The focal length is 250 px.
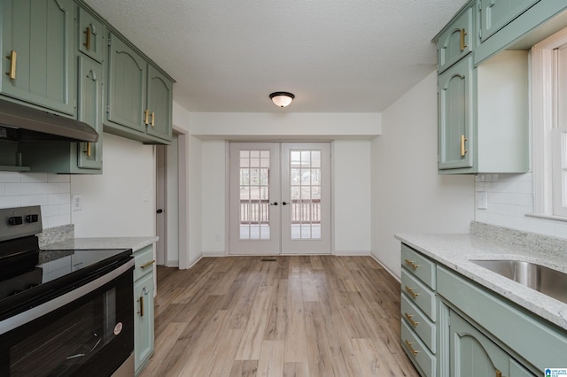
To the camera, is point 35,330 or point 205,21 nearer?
point 35,330

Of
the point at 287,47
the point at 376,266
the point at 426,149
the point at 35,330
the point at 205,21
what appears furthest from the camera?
the point at 376,266

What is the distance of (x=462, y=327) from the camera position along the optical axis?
124 centimetres

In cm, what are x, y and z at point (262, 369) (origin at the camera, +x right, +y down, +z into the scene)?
(-15, 128, 176)

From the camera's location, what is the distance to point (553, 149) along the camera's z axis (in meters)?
1.47

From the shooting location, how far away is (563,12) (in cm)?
109

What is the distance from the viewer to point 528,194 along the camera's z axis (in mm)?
1566

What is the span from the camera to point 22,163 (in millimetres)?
1505

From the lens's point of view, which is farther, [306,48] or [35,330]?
[306,48]

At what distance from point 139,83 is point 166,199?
7.06 ft

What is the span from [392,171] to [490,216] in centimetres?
172

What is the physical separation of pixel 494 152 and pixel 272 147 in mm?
3322

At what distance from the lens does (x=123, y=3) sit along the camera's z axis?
5.13ft

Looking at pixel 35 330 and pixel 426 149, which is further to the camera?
pixel 426 149

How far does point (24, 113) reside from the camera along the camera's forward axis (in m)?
1.04

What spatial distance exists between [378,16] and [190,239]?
11.8 feet

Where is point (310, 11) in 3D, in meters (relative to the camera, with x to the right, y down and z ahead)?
(0.18, -1.15, 1.61)

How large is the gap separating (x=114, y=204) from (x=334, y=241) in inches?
132

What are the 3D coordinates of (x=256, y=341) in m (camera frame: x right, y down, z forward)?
(-0.22, 1.27, 2.07)

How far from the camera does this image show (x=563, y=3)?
1.06 m

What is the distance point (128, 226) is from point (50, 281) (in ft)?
5.25

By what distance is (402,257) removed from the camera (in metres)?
1.87

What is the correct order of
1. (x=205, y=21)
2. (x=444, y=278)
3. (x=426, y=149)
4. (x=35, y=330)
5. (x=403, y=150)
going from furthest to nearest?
(x=403, y=150)
(x=426, y=149)
(x=205, y=21)
(x=444, y=278)
(x=35, y=330)
